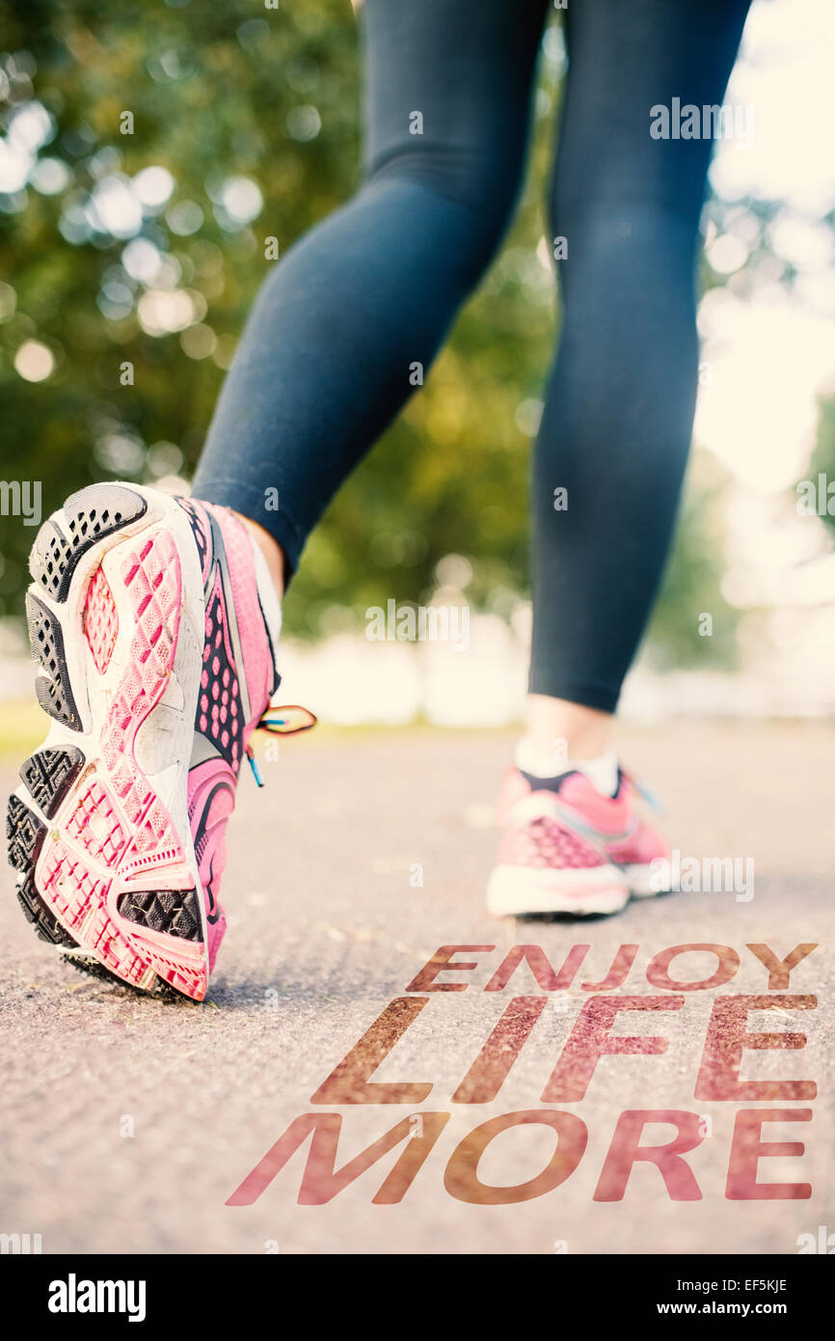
Estimate how far from the lens the shoe outsole located at <99, 778> is.
A) 60.0 cm
B) 90.7 cm
C) 39.6 cm
Answer: B
distance the shoe outsole located at <99, 778> and the pink running shoe located at <571, 848>
A) 37.9 cm
B) 19.1 cm
Answer: A
Could you estimate how far the pink running shoe located at <571, 848> is from the camera?
A) 329.8 cm
B) 194.1 cm
C) 114.2 cm
Answer: C
Given 200 cm, is point <62, 803> nearer the camera than that?
A) Yes
B) No
Answer: A
Say the depth of the running shoe sole located at <556, 890>.
A) 243.2 cm
B) 113.2 cm
Answer: B
